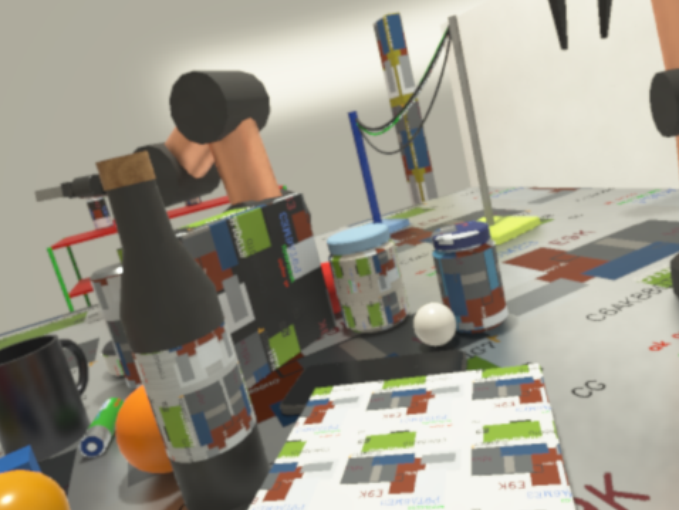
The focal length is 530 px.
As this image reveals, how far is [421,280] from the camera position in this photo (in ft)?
2.32

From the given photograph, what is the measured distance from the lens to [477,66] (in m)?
1.21

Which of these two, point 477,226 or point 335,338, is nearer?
point 477,226

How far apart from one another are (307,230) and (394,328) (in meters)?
0.14

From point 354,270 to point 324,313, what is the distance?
0.258ft

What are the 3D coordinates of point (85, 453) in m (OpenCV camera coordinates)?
(-0.214, 0.168, 0.460)

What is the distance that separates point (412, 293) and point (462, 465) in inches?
15.45

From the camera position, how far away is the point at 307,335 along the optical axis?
582mm

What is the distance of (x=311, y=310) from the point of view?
58.9 centimetres

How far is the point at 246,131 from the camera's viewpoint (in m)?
0.72

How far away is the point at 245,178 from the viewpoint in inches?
28.47

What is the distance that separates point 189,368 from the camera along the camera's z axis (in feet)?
1.07

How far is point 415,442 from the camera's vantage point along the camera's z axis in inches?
12.19

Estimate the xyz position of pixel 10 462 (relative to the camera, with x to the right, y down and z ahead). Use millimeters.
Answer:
(-245, 155, 410)

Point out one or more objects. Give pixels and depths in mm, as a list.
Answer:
- battery (101, 429): 469 mm
- jar (367, 279): 554 mm
- ball (435, 324): 482 mm
- bottle (182, 348): 322 mm

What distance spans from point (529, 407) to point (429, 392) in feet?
0.23
